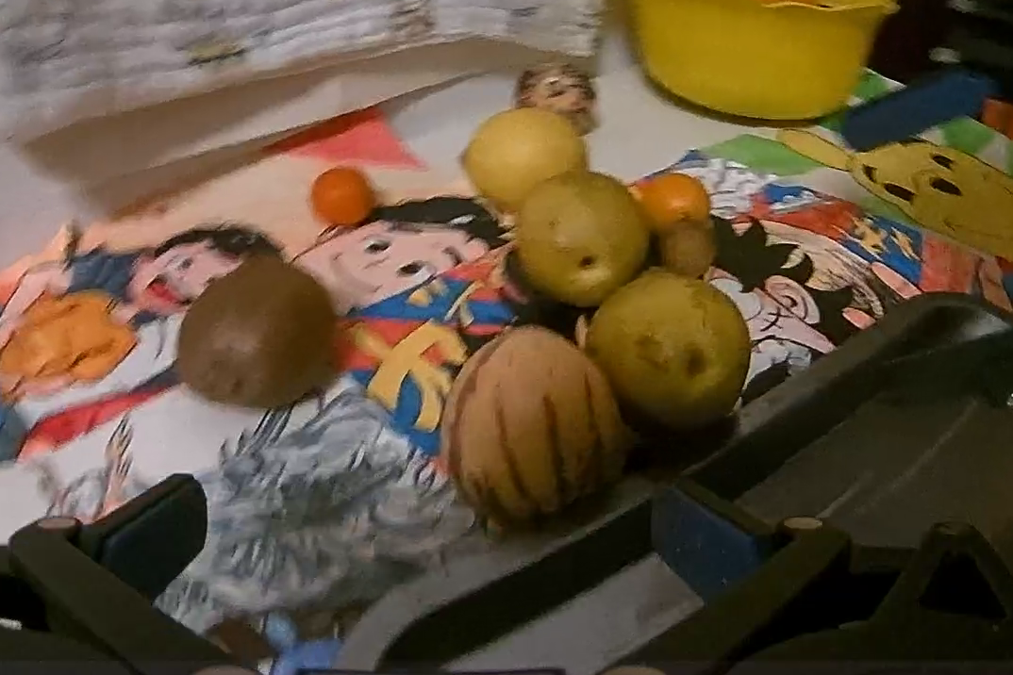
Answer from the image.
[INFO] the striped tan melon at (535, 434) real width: 5.2 cm
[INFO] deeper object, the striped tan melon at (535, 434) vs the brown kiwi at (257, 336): the brown kiwi
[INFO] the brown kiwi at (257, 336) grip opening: 5.5 cm
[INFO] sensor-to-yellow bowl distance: 39.6 cm
